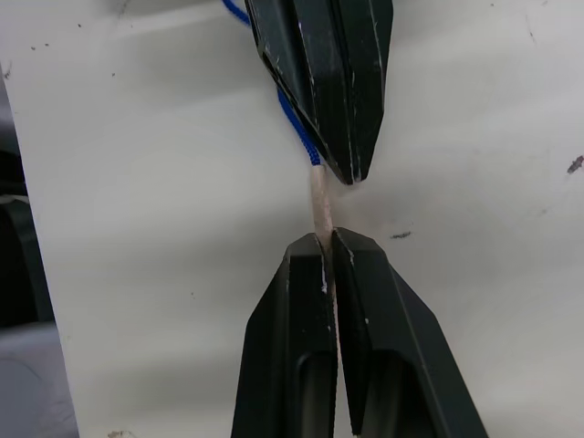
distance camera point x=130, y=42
Point x=130, y=42 appears at a camera distance of 11.4 centimeters.
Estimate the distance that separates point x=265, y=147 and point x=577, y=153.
Between point x=265, y=147 and point x=577, y=153, the distance is 9.7 centimeters.
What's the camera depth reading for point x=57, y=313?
The range from the camera to point x=57, y=313 is 10.1 centimeters.
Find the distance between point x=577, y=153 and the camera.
From where the picture was taken, point x=577, y=153 is about 11.0 centimeters away.
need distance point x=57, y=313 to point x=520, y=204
Point x=520, y=204 lies at a distance from point x=57, y=313 of about 13.9 centimeters.
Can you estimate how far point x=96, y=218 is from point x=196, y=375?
Measured in 3D, the distance from point x=196, y=375 to point x=96, y=218 is 5.4 centimeters.
